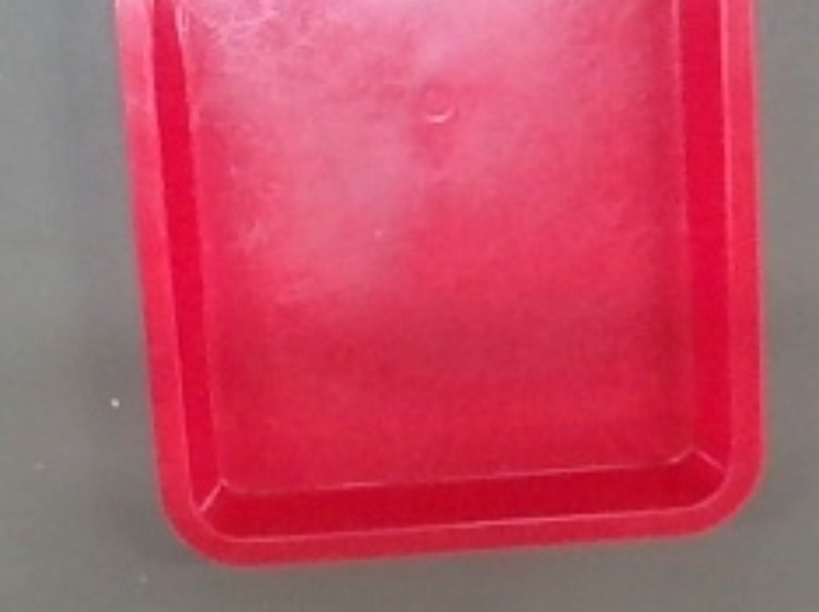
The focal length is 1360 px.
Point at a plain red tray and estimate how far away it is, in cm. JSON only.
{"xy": [432, 166], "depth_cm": 59.8}
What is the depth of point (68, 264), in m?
0.60
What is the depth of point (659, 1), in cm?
58.8
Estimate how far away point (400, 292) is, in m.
0.61
